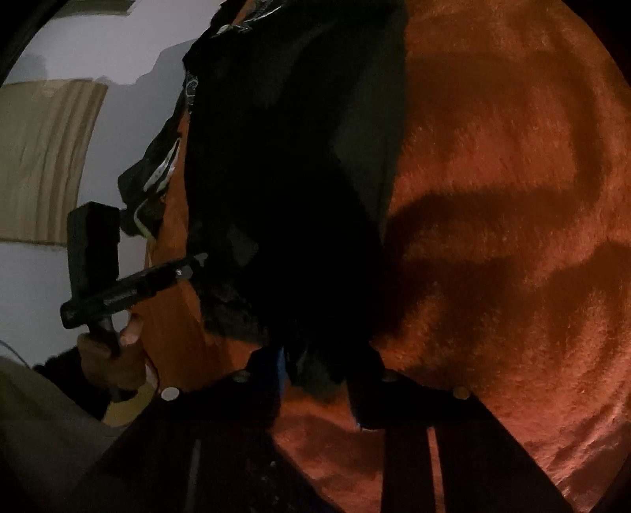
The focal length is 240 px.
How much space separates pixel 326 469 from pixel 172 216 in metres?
0.490

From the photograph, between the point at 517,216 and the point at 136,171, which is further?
the point at 136,171

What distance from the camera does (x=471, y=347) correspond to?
0.291 ft

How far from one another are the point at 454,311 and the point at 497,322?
2.2cm

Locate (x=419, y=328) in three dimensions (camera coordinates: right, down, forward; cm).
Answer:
(5.2, 3.1, 10.8)

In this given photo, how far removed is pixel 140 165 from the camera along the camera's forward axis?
20.18 inches

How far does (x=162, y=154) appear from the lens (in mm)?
499

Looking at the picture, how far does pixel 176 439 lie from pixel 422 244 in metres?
0.122

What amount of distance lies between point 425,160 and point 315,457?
0.224 metres

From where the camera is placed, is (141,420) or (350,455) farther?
(350,455)

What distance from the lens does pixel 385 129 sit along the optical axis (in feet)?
0.386

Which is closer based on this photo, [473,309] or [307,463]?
[473,309]

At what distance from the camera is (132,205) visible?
50.3 cm

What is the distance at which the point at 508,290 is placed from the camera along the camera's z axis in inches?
3.07

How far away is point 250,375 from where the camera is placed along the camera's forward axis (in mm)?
89

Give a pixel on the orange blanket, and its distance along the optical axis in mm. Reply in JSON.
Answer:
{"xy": [492, 197], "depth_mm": 80}

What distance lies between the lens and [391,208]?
5.06 inches

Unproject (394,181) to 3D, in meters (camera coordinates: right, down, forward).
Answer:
(0.045, -0.047, 0.125)
